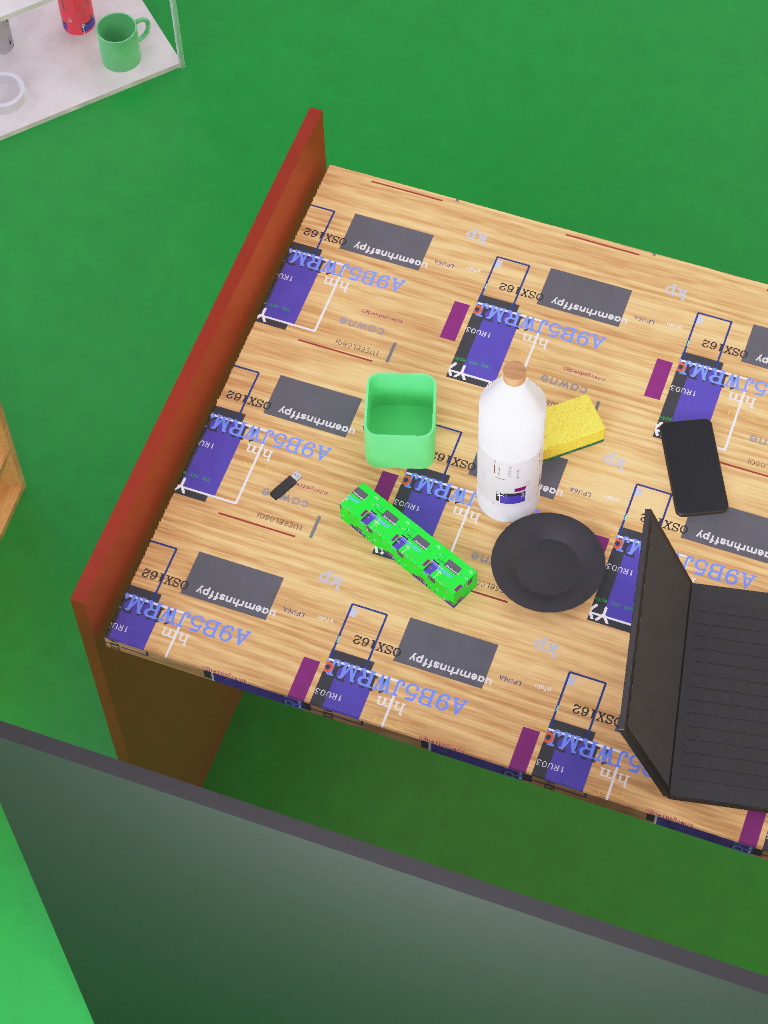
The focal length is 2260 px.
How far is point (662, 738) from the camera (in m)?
2.89
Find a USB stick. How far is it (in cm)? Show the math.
Position in the image: (285, 485)
Endpoints: (272, 496), (299, 474)
Apparent size = sqrt((299 - 272)**2 + (496 - 474)**2) = 35 px
Actual size ~ 5.1 cm
Depth = focal length * actual size / apparent size = 2260 * 5.1 / 35 = 329.3 cm
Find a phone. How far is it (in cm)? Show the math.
Position in the image: (693, 467)
Endpoints: (668, 472), (719, 462)
Apparent size = sqrt((719 - 668)**2 + (472 - 462)**2) = 52 px
Actual size ~ 7.3 cm
Depth = focal length * actual size / apparent size = 2260 * 7.3 / 52 = 317.3 cm
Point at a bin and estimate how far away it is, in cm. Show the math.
Position in the image: (400, 420)
Endpoints: (398, 467), (401, 373)
Apparent size = sqrt((401 - 398)**2 + (467 - 373)**2) = 94 px
Actual size ~ 13.2 cm
Depth = focal length * actual size / apparent size = 2260 * 13.2 / 94 = 317.4 cm
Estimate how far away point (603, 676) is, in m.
3.01
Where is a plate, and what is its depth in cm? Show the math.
Position in the image: (548, 562)
Endpoints: (491, 563), (605, 563)
Apparent size = 605 - 491 = 114 px
Actual size ~ 15.5 cm
Depth = focal length * actual size / apparent size = 2260 * 15.5 / 114 = 307.3 cm
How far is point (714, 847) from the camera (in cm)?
380.9
